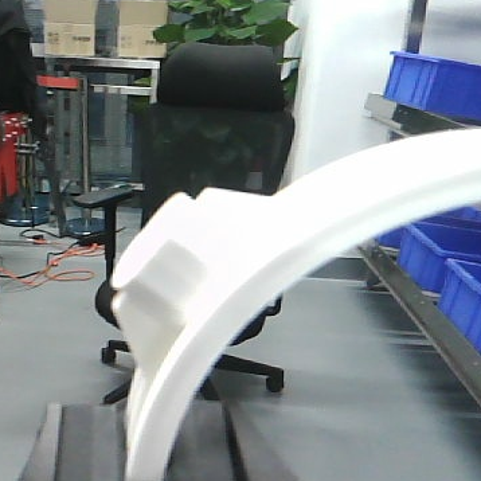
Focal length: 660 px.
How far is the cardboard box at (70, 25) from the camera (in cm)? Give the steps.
Actual span ≈ 25.3 cm
Endpoints: (44, 24), (94, 27)
Apparent span = √((94 - 44)² + (27 - 24)²) = 50 px
Depth = focal length × actual span / apparent span = 660 × 25.3 / 50 = 334.0 cm
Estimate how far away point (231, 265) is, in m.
0.09
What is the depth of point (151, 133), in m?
2.14
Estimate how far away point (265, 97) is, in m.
2.06
